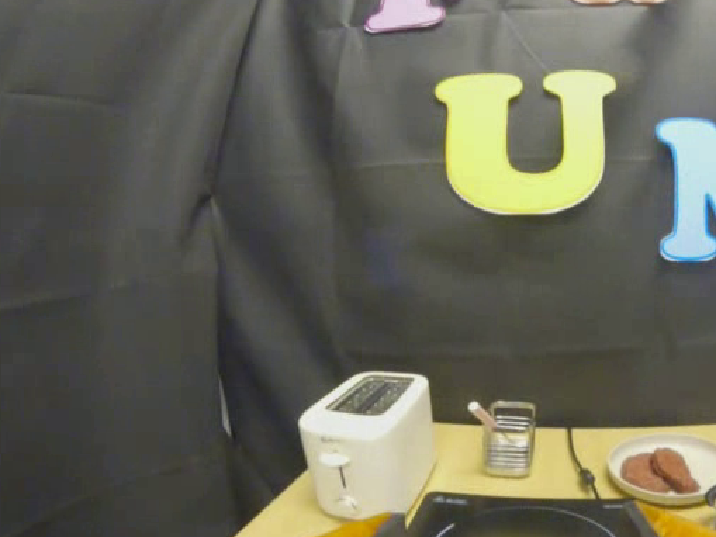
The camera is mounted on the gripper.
Operator: Which one is more distant from the lens: the surface at (666,263) or the surface at (293,141)?
Robot: Out of the surface at (666,263) and the surface at (293,141), the one further from the camera is the surface at (293,141).
Operator: Which one is more distant from the lens: the surface at (352,439) or the surface at (501,180)?
Robot: Out of the surface at (352,439) and the surface at (501,180), the one further from the camera is the surface at (501,180).
Operator: Which one is more distant from the lens: the surface at (310,397) or the surface at (649,179)?
Robot: Out of the surface at (310,397) and the surface at (649,179), the one further from the camera is the surface at (310,397).
